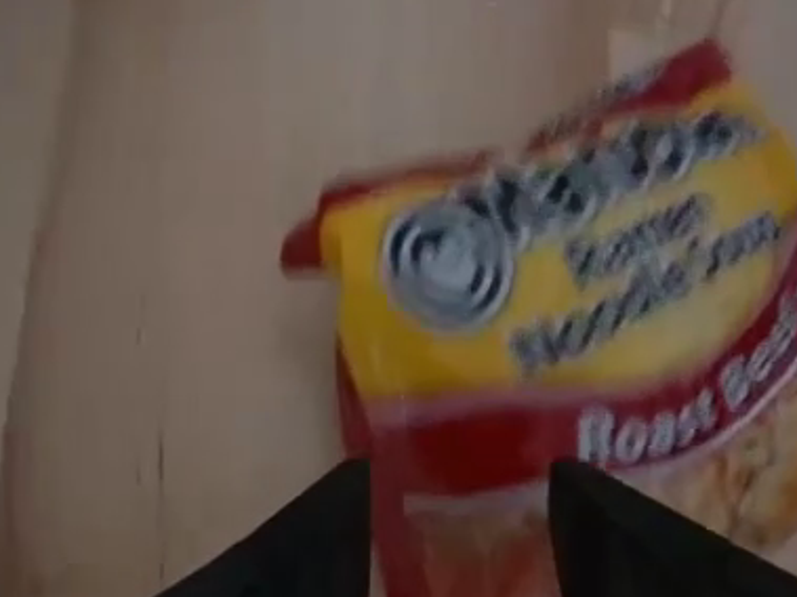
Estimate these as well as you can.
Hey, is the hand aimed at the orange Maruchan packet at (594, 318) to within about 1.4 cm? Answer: no
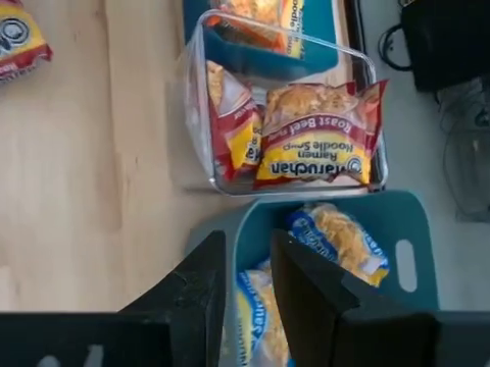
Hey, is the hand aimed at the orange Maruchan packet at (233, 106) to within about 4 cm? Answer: yes
